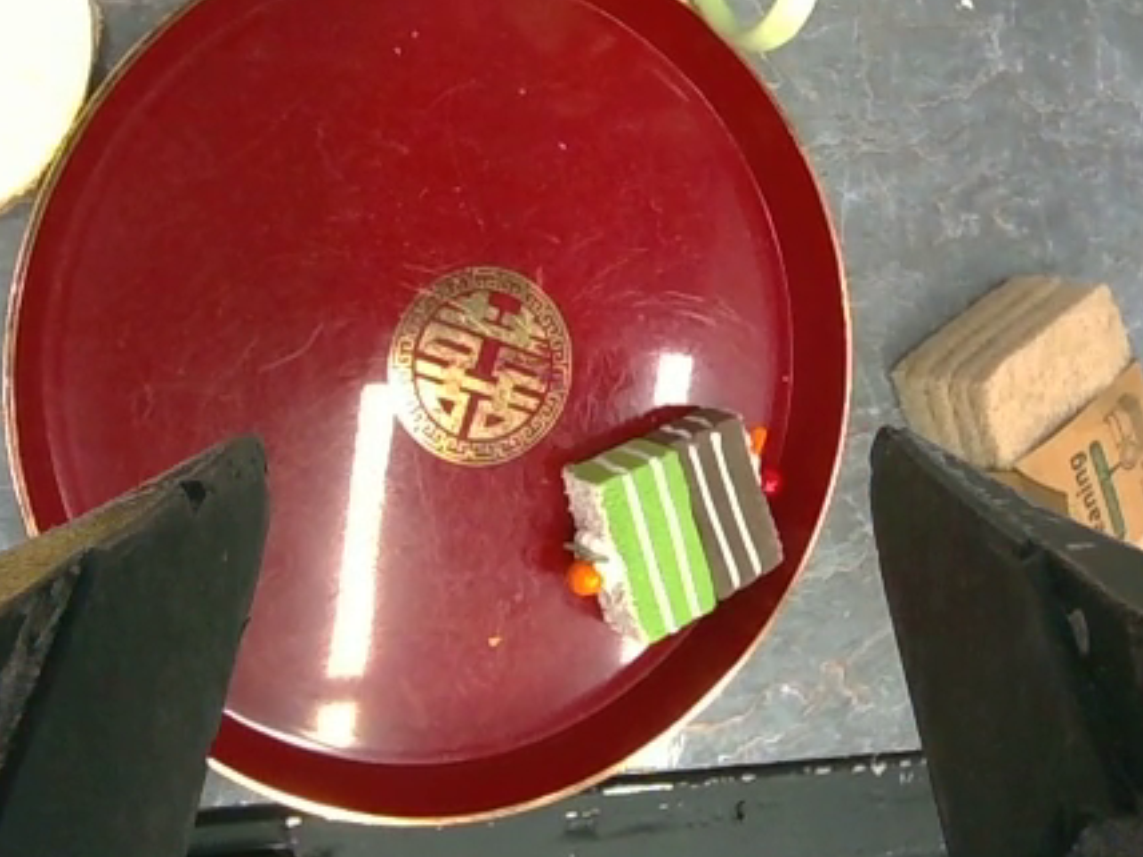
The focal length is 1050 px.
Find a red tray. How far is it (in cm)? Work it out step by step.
Location: (407, 116)
Edges: (173, 17), (704, 699)
Size in the image = √((704 - 173)² + (699 - 17)²) = 864 px
True size ≈ 29.8 cm
Distance = focal length · true size / size in the image = 1050 · 29.8 / 864 = 36.2 cm
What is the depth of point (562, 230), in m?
0.386
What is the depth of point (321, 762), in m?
0.339
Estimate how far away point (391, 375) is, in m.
0.355
